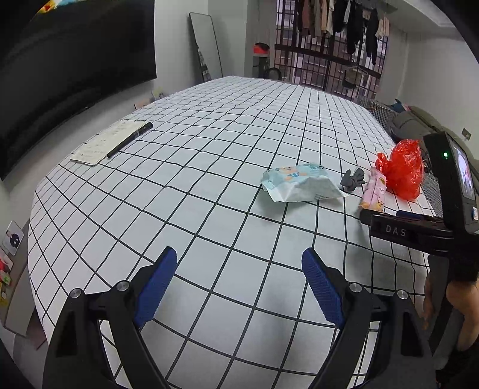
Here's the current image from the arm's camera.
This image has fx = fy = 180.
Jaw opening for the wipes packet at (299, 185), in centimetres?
4.5 cm

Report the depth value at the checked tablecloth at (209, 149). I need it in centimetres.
29.6 cm

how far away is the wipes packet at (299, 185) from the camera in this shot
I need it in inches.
7.4 in

